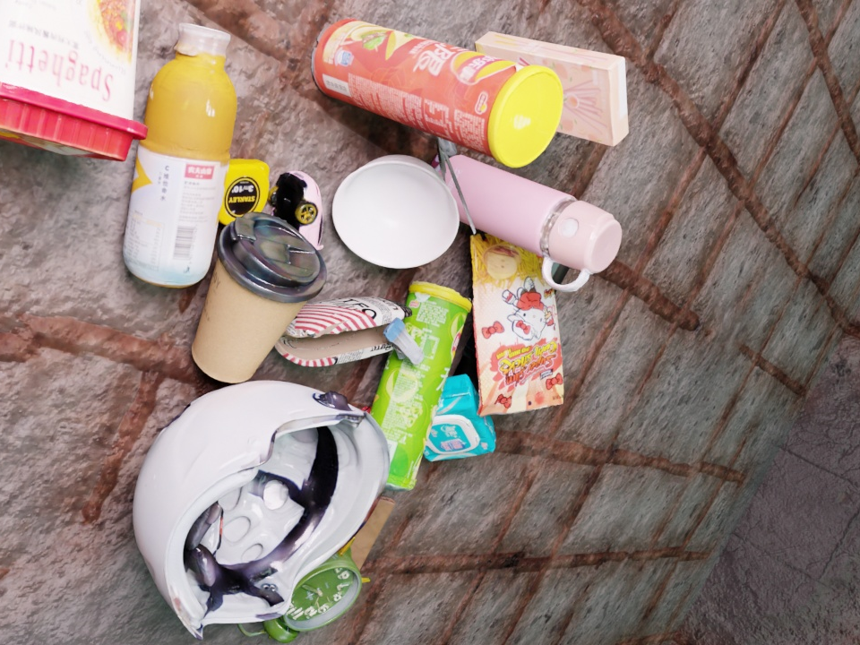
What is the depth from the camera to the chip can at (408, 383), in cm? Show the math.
Opposite edges: (449, 288), (386, 487)
Actual size across the view: about 22.6 cm
Size in pixels = sqrt((449 - 386)^2 + (487 - 288)^2) = 209 px
Focal length: about 820 px
Distance = focal length * actual size / size in pixels = 820 * 22.6 / 209 = 88.7 cm
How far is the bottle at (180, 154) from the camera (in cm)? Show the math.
Opposite edges: (207, 28), (160, 286)
Actual size across the view: about 19.6 cm
Size in pixels = sqrt((207 - 160)^2 + (286 - 28)^2) = 262 px
Distance = focal length * actual size / size in pixels = 820 * 19.6 / 262 = 61.3 cm
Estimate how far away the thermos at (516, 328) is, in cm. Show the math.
Opposite edges: (515, 246), (515, 411)
Actual size across the view: about 20.3 cm
Size in pixels = 411 - 246 = 165 px
Distance = focal length * actual size / size in pixels = 820 * 20.3 / 165 = 100.9 cm
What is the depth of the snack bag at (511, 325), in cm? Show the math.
Opposite edges: (498, 238), (511, 413)
Actual size across the view: about 20.1 cm
Size in pixels = sqrt((511 - 498)^2 + (413 - 238)^2) = 175 px
Distance = focal length * actual size / size in pixels = 820 * 20.1 / 175 = 94.2 cm
